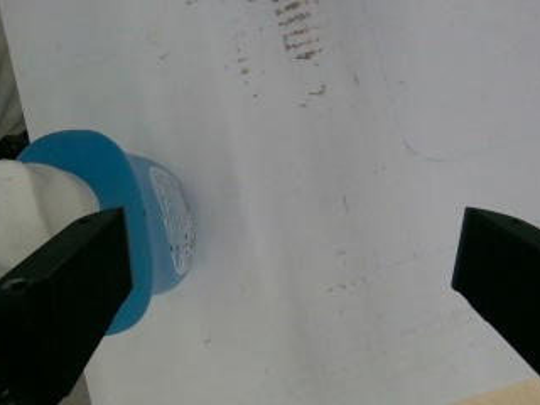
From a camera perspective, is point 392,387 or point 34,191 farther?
point 392,387

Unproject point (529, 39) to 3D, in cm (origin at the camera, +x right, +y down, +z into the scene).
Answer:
(23.0, -14.5, 33.2)

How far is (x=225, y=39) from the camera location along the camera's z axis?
0.31 m

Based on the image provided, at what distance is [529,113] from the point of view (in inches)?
12.91

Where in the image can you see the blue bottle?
[129, 220]

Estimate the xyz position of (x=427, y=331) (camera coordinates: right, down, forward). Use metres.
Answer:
(0.131, 0.107, 0.309)

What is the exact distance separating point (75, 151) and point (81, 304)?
8.5cm

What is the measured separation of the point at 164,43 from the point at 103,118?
0.08m

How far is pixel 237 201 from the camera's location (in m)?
0.30

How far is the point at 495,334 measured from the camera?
313 millimetres

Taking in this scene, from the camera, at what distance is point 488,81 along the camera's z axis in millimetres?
327

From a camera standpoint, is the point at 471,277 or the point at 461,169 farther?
the point at 461,169

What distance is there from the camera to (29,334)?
0.194 feet

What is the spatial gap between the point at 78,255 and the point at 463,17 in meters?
0.37

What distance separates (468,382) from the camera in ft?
1.01

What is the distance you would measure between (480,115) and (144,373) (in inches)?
14.00

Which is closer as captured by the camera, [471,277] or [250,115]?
[471,277]

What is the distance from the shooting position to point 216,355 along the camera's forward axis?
29.3cm
